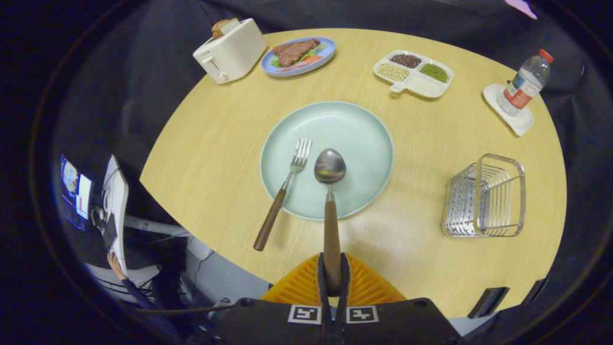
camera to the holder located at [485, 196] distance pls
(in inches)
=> 7.3
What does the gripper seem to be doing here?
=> It seems to be handling a spoon, either placing it on or picking it up from the pale green plate.
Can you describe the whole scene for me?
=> A light wooden table holds a pale green plate with a fork and spoon, a metal basket, a bottle on a white dish, and a divided white dish of what look like beans or grains. Toward the back are a white toaster with bread in it and an oval plate with what looks like meat and vegetables. A gripper with orange fingers reaches in from the bottom, and dark cloth surrounds the area.
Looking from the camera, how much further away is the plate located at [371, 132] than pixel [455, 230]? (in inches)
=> 4.2
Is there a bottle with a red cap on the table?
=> Yes, a clear bottle with a red cap is standing on the table.
